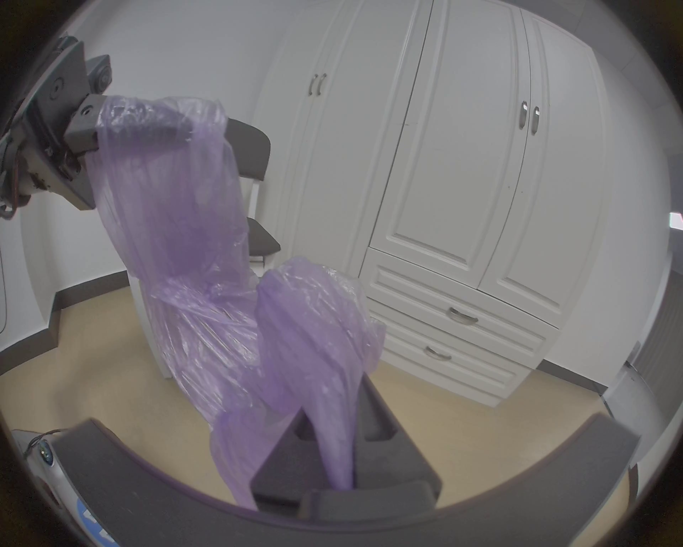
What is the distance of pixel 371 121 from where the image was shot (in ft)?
1.73

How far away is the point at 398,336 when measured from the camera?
686 millimetres

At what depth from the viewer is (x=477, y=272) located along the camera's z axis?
0.51 metres

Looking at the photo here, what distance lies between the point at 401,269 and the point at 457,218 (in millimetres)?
246

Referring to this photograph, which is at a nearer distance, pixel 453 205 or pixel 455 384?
pixel 453 205

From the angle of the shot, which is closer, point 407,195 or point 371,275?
point 407,195

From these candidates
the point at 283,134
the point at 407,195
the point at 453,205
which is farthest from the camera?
the point at 283,134

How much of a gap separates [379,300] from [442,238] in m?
0.32

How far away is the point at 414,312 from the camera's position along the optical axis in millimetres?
629

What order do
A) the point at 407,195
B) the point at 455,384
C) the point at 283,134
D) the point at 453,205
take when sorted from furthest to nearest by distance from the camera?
1. the point at 283,134
2. the point at 455,384
3. the point at 407,195
4. the point at 453,205

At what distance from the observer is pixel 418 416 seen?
1.722 ft

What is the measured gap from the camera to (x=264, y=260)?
0.45 m

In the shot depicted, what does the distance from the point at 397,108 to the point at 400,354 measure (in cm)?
91.7

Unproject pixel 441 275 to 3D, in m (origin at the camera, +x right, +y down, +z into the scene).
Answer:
(0.328, 0.004, 0.561)

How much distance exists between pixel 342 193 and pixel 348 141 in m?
0.20

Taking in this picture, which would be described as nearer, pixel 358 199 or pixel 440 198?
pixel 440 198

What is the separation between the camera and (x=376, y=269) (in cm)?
65.7

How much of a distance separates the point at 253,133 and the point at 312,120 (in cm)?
24.2

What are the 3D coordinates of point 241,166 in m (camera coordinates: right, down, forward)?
(-0.373, -0.403, 0.576)

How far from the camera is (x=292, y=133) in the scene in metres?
0.67

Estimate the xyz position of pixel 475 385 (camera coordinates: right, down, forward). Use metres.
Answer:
(0.543, 0.449, 0.577)

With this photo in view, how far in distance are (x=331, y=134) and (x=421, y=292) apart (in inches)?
26.45

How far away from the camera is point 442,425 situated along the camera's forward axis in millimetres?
493
